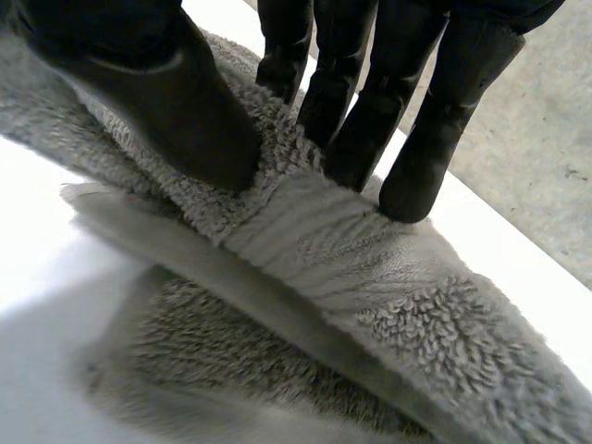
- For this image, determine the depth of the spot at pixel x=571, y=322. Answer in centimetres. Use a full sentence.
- Seen from the camera, the spot at pixel x=571, y=322 lies at a depth of 45.4 centimetres.
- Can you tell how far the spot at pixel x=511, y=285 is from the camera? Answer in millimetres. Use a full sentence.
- Along the camera's viewing axis, the spot at pixel x=511, y=285 is 450 millimetres out.
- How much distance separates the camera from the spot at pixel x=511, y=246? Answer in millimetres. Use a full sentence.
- The camera sees the spot at pixel x=511, y=246 at a depth of 518 millimetres.
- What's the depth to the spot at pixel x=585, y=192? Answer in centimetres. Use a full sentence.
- Relative to the camera, the spot at pixel x=585, y=192 sits at a depth of 51.1 centimetres.
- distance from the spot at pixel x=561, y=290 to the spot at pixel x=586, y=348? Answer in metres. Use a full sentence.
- The spot at pixel x=586, y=348 lies at a distance from the spot at pixel x=561, y=290 of about 0.088 metres.
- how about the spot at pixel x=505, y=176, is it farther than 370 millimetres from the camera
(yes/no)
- yes
